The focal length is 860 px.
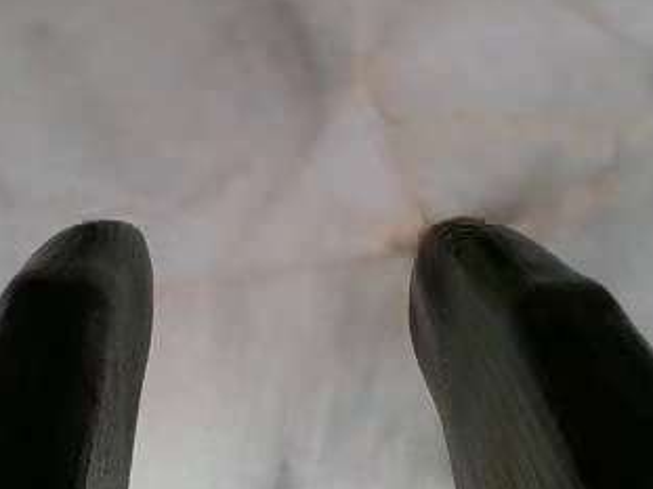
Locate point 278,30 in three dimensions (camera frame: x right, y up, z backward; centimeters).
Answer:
(-4.0, 17.9, -71.1)

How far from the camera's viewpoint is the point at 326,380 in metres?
0.683

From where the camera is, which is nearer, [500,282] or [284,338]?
[500,282]

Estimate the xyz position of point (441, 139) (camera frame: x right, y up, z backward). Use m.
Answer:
(0.089, 0.083, -0.687)

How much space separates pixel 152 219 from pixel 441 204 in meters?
0.233

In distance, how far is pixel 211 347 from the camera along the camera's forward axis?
0.688 meters

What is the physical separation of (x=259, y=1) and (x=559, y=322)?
0.684 metres

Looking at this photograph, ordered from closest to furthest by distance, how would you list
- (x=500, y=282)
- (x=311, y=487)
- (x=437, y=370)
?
(x=500, y=282) < (x=437, y=370) < (x=311, y=487)

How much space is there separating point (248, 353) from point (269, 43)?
256mm

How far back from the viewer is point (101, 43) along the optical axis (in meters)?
0.741

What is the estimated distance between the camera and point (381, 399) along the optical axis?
2.237 ft

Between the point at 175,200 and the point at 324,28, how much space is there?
18.8 cm

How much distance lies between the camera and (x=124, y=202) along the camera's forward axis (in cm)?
70.6

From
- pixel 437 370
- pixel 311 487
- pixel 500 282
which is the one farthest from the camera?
pixel 311 487

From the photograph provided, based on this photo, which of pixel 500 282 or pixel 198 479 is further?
pixel 198 479

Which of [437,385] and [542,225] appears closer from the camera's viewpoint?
[437,385]

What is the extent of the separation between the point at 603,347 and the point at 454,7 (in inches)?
25.93

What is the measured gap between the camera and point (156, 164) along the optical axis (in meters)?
0.708

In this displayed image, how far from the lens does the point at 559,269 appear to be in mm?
81

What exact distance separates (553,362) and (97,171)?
683 mm

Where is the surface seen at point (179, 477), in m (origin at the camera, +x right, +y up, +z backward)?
(-0.117, -0.185, -0.684)

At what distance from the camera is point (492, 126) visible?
68.6 centimetres

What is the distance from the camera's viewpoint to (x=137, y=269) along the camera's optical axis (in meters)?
0.109
